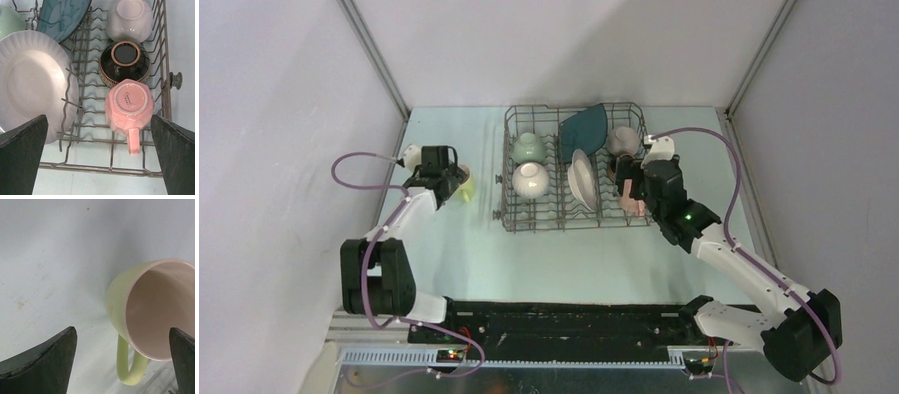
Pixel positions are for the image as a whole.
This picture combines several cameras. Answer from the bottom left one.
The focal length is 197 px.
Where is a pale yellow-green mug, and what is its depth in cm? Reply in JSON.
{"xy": [162, 313], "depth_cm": 21.0}
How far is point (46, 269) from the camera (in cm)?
21.2
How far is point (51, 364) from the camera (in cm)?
10.1
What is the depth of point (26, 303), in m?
0.211
